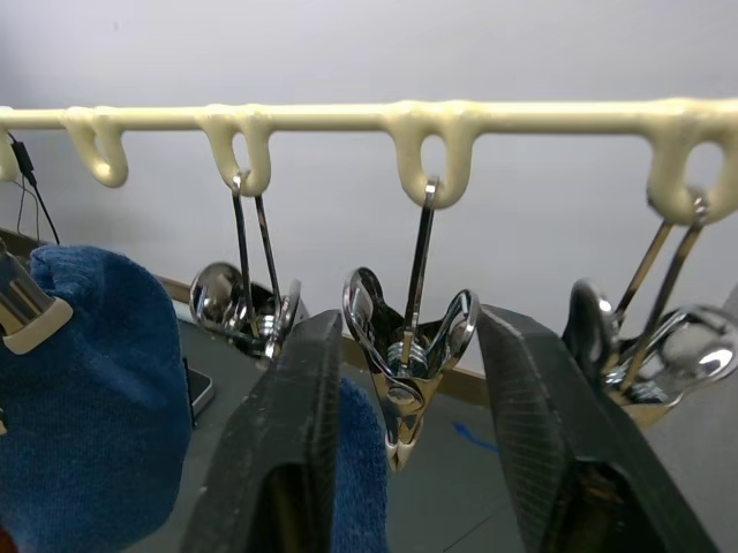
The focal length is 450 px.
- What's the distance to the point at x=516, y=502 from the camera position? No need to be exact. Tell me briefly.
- Close to 8 cm.
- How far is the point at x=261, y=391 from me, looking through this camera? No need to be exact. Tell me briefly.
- Around 7 cm.
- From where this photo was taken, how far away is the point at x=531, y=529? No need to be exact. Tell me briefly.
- About 7 cm.
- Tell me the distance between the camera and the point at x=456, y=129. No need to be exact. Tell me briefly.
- 10 cm from the camera.
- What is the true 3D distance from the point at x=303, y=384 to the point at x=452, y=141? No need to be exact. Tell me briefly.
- approx 6 cm
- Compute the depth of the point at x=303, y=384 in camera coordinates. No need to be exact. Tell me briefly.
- 7 cm, roughly.
